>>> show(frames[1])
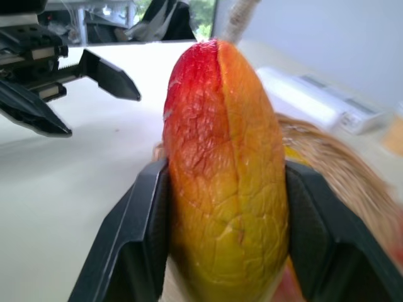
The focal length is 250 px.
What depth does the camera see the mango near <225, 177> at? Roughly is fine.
approx. 7 centimetres
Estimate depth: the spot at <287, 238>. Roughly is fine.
approx. 7 centimetres
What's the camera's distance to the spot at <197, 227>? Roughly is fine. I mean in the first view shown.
approx. 7 centimetres
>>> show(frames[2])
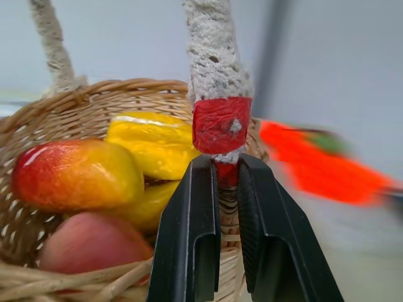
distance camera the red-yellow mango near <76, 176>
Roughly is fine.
approx. 15 centimetres
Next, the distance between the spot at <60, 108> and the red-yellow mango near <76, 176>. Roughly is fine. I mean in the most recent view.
approx. 9 centimetres
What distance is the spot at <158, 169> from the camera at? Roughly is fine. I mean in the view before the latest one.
approx. 8 centimetres
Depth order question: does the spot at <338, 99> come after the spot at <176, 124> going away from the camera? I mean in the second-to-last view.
yes
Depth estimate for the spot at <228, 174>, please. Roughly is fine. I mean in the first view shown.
approx. 7 centimetres
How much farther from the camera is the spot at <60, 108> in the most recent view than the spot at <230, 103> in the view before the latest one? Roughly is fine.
14 centimetres
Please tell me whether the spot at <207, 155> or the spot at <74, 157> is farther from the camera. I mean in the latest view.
the spot at <74, 157>
